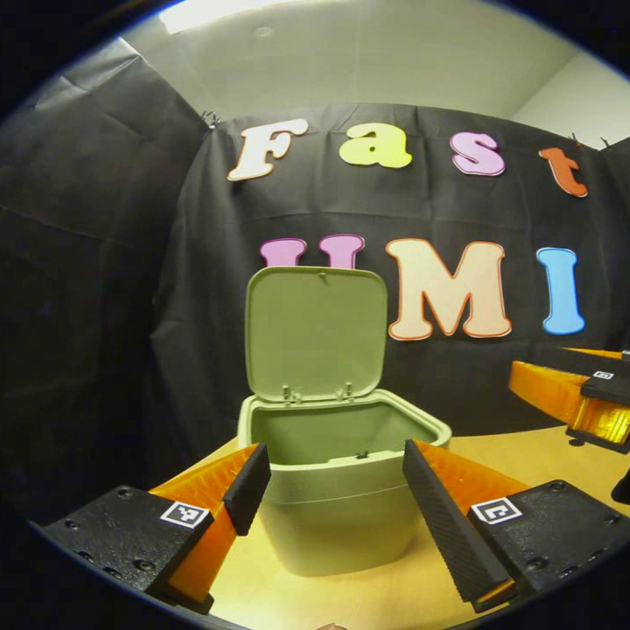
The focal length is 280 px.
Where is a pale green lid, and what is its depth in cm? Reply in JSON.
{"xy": [316, 309], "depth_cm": 36.4}
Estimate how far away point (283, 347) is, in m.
0.360
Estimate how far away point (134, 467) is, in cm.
60.9
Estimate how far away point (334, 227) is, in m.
0.746
